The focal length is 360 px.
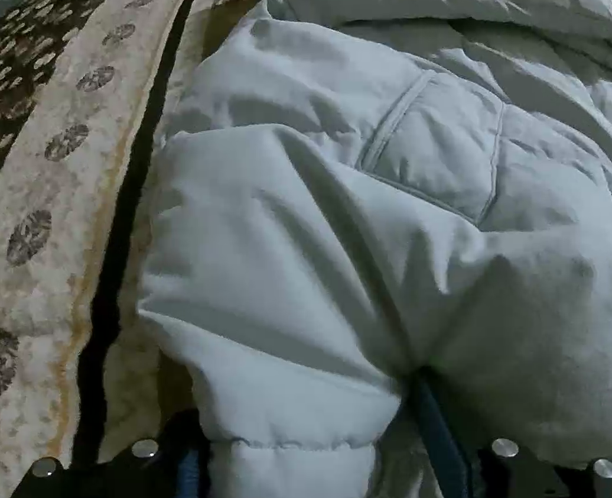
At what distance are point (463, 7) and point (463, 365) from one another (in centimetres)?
25.4

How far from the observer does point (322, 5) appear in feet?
0.745

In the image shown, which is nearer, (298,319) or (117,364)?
(298,319)

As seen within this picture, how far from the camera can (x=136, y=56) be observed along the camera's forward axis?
356 mm

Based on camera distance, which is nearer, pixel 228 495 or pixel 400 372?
pixel 228 495

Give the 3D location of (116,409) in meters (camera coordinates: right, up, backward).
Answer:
(-0.106, -0.085, -0.168)

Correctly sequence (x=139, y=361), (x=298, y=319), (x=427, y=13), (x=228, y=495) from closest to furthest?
(x=228, y=495), (x=298, y=319), (x=139, y=361), (x=427, y=13)

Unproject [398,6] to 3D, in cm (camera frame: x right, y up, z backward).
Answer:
(6.4, 18.1, -22.0)

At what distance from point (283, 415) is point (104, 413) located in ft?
0.452

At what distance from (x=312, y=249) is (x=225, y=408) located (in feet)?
0.184

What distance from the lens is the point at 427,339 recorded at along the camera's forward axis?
11.5cm

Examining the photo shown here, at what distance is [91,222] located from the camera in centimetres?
24.4

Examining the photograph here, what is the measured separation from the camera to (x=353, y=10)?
8.66 inches

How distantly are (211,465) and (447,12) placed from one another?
0.298 m

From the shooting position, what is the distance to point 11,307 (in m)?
0.205

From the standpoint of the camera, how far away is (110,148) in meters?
0.282

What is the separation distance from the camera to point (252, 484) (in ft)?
0.268

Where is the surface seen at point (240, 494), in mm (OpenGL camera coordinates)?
(-18, -64, -80)

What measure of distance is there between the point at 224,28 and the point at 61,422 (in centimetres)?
43.2

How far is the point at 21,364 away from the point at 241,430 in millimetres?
201

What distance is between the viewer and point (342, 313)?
0.378 ft

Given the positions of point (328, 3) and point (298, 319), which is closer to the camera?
point (298, 319)

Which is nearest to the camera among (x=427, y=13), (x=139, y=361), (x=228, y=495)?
(x=228, y=495)
